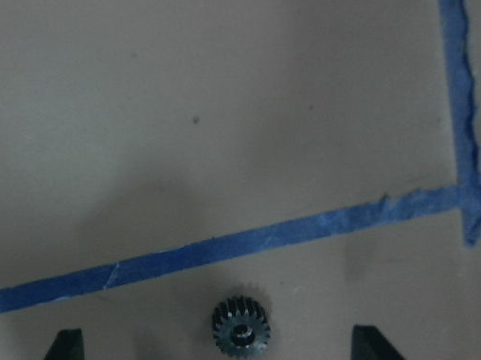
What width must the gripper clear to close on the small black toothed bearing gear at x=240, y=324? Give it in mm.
22

